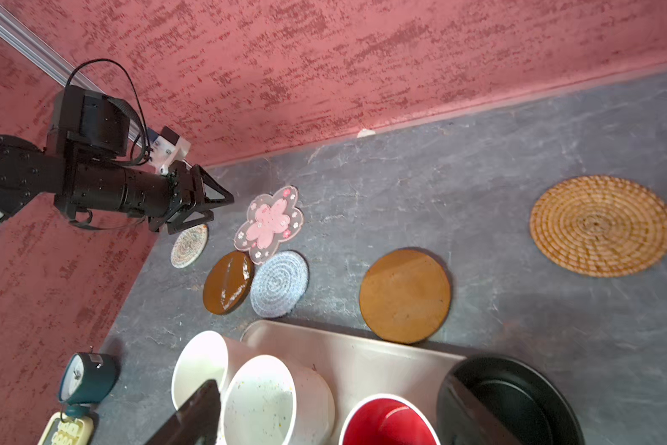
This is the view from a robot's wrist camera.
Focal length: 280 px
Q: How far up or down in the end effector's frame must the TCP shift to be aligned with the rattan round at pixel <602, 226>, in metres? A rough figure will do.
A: The TCP, moving up or down in the end effector's frame to center on the rattan round at pixel <602, 226>, needs to go 0.03 metres down.
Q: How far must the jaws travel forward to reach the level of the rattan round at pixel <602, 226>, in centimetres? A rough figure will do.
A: About 20 centimetres along the axis.
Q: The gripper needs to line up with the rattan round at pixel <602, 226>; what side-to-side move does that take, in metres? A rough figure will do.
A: For the rattan round at pixel <602, 226>: 0.28 metres right.
